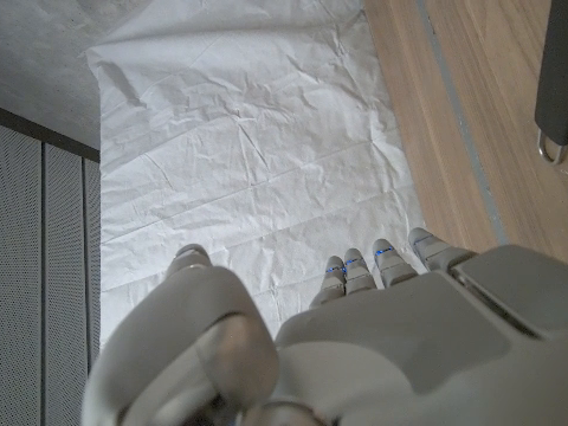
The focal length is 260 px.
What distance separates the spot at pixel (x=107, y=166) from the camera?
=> 810 mm
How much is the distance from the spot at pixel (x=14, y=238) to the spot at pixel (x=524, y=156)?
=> 1645 mm
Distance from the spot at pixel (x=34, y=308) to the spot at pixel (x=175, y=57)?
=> 1151 mm
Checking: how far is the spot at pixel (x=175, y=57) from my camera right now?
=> 814 mm
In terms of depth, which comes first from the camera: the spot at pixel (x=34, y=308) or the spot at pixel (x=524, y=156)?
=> the spot at pixel (x=524, y=156)
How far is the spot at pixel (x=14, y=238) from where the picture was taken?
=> 1151 mm
